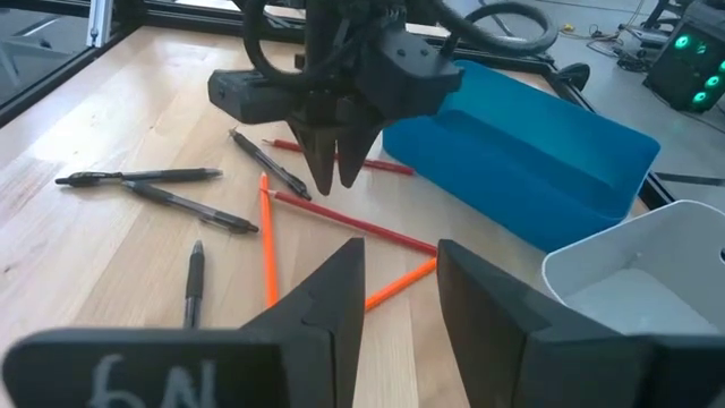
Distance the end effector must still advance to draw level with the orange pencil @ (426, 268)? 17.8 centimeters
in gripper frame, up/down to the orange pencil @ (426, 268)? down 10.6 centimeters
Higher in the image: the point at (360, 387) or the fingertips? the fingertips
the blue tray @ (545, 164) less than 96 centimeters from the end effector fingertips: yes
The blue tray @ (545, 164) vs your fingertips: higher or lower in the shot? higher
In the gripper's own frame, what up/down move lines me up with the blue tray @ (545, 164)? down 6.0 centimeters
